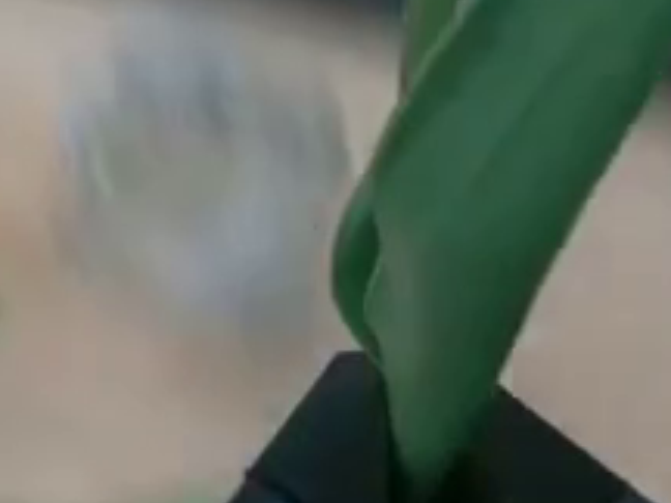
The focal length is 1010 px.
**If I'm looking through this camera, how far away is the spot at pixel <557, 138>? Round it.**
It's roughly 8 cm from the lens.

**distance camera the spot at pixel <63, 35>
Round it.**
42 cm.

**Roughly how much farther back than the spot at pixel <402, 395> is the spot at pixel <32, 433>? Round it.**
The spot at pixel <32, 433> sits 26 cm further back.

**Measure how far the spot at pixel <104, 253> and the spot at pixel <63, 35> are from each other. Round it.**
Around 10 cm.

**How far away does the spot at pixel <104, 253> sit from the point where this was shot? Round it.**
Roughly 38 cm from the viewpoint.

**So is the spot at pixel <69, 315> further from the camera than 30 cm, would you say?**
yes

